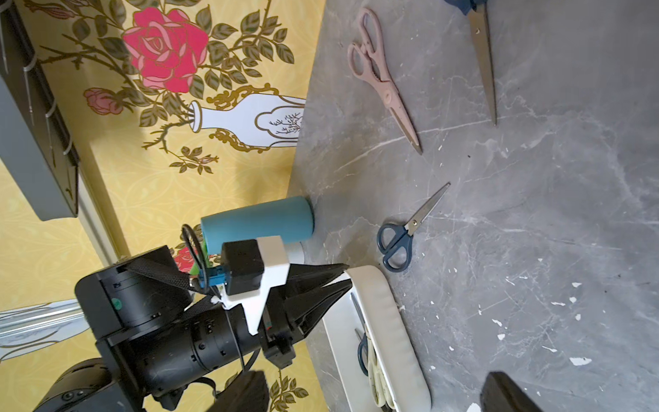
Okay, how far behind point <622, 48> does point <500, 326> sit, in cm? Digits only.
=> 9.8
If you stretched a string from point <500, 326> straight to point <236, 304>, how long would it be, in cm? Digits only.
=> 26.1
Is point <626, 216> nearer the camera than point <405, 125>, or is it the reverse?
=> point <626, 216>
